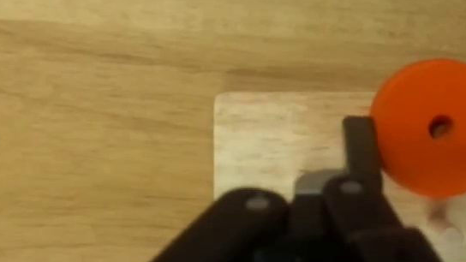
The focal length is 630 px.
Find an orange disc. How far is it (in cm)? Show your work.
Position in the image: (439, 113)
Endpoints: (426, 60), (457, 194)
Span in pixels = √((457 − 426)² + (194 − 60)²) = 138 px
Physical span ≈ 3.5 cm
Depth = focal length × physical span ÷ span in pixels = 630 × 3.5 ÷ 138 = 16.0 cm
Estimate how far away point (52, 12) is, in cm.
19.9
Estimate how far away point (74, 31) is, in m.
0.199
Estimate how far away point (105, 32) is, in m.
0.200
